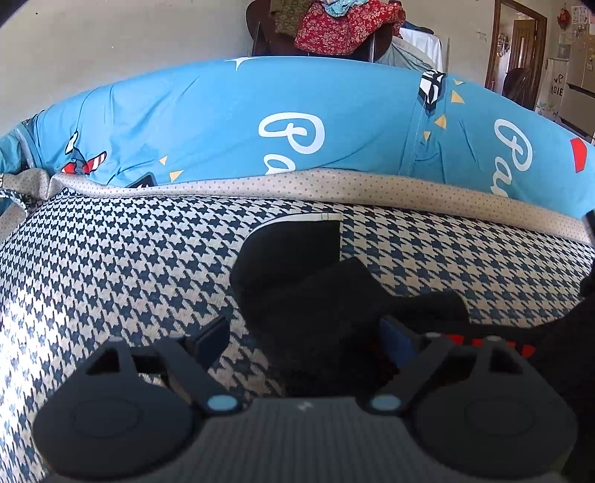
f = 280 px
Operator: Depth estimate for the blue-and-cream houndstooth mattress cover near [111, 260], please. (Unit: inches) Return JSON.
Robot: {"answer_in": 10.3}
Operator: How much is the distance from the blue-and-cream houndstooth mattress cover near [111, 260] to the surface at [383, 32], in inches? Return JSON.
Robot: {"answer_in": 49.2}
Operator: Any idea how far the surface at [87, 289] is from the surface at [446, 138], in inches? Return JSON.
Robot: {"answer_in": 18.5}
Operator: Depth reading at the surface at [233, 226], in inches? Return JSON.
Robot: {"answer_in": 12.0}
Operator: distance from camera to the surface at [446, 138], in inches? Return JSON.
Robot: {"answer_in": 12.1}
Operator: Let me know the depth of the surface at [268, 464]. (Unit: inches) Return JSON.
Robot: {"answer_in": 1.5}
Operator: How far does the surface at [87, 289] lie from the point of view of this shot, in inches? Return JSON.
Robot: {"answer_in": 9.1}
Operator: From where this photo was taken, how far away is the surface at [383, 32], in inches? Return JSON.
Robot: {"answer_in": 33.4}
